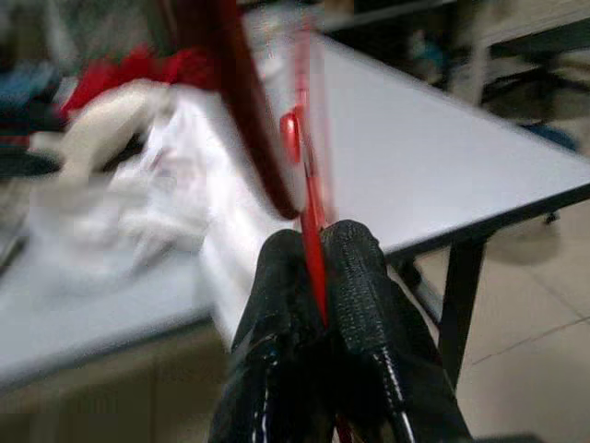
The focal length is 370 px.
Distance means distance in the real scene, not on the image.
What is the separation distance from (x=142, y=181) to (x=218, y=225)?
105 mm

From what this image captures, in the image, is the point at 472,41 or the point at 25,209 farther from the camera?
the point at 472,41

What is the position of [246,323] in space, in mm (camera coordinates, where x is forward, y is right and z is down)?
(61, -8, 17)

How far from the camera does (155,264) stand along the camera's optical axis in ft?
0.844

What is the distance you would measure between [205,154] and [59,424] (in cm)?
93.6

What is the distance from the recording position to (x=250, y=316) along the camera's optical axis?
6.2cm

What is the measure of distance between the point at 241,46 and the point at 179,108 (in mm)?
384

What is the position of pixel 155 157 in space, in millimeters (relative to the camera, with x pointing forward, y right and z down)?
(353, -134, -58)

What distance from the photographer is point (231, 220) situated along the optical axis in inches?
11.01

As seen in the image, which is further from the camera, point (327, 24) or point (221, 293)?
point (327, 24)

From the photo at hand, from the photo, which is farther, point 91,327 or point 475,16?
point 475,16

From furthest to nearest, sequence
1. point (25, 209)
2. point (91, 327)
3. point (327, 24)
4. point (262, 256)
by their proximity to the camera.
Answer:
point (327, 24) > point (25, 209) > point (91, 327) > point (262, 256)

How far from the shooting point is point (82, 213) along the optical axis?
29.5 centimetres

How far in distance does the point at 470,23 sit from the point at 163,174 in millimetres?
954

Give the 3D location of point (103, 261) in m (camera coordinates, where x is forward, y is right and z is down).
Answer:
(0.257, -0.133, 0.030)

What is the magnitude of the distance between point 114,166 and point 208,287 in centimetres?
22.5

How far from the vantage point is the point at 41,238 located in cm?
27.6

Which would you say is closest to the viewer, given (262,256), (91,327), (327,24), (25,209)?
(262,256)

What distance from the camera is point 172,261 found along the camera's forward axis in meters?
0.257

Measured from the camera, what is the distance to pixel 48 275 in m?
0.250

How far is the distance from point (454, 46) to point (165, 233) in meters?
1.019

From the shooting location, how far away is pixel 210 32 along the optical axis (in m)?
0.060

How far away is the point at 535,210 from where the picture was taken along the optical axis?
30.1 centimetres
